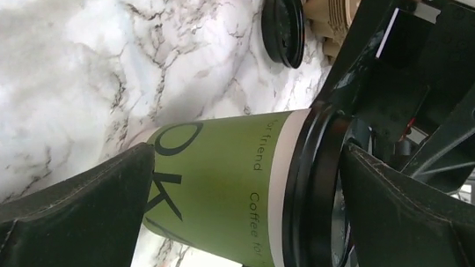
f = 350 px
1. lateral offset of the black lid @ (290, 33) from the gripper fingers? Tell me briefly.
Probably 4.4 cm right.
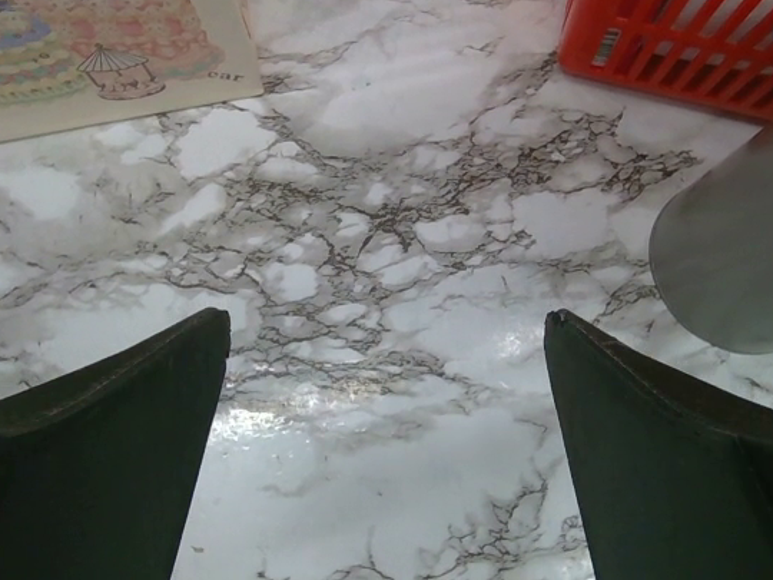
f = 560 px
2. lateral offset of the basket @ (735, 19) from the gripper fingers? Tell me briefly.
Probably 17.5 cm right.
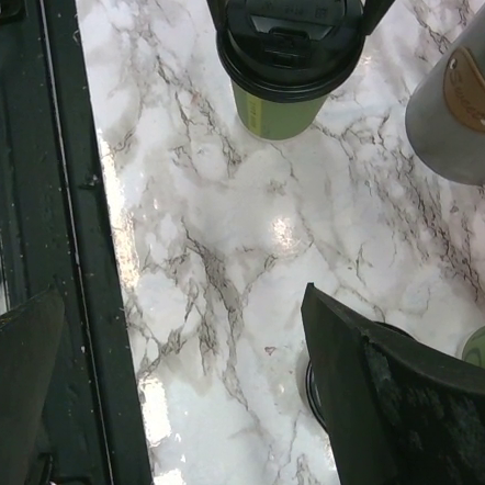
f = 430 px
3. lateral offset of the lid @ (291, 37) from the gripper fingers? Tell me briefly.
Probably 6.1 cm right.
